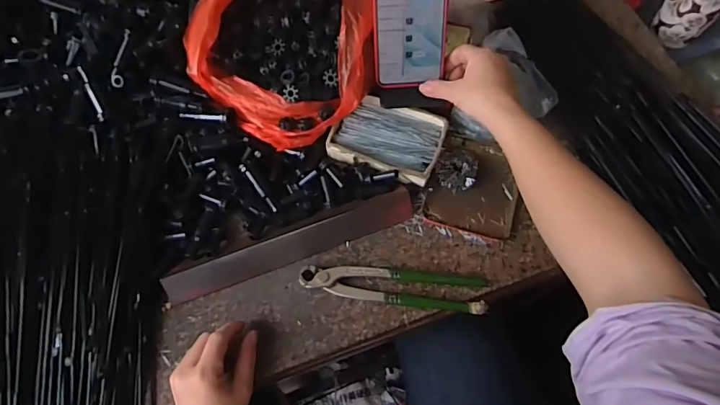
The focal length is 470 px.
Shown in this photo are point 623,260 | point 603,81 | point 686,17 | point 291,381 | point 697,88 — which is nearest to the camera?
point 623,260

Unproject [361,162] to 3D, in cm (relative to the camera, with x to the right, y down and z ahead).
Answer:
(0.2, -4.6, 53.8)

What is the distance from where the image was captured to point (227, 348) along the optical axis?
0.460 metres

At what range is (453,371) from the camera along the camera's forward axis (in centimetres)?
60.8

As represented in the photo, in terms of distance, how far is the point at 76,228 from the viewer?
493 mm

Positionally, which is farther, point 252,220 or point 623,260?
point 252,220

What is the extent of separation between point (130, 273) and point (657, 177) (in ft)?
1.917

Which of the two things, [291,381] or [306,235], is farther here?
[291,381]

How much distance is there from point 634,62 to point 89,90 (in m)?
0.660

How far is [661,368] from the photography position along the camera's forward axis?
0.280 m

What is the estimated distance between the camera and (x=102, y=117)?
528mm

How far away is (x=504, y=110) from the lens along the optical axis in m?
0.452

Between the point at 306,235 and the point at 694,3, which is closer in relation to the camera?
the point at 306,235

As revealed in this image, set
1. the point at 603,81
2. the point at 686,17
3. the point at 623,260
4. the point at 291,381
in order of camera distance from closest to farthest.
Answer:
the point at 623,260 → the point at 603,81 → the point at 686,17 → the point at 291,381

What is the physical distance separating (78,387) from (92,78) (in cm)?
33.0

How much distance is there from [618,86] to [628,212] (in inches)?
10.41

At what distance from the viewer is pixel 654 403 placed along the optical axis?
26.9 cm

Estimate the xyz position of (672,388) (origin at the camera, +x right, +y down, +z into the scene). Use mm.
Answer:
(180, 107, 268)

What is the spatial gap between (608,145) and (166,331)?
21.40 inches

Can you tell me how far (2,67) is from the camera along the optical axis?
1.882 feet

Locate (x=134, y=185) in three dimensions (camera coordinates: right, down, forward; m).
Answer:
(-0.246, -0.018, 0.508)

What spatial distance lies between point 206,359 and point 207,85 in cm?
30.0

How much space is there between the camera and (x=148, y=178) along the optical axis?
0.517 m
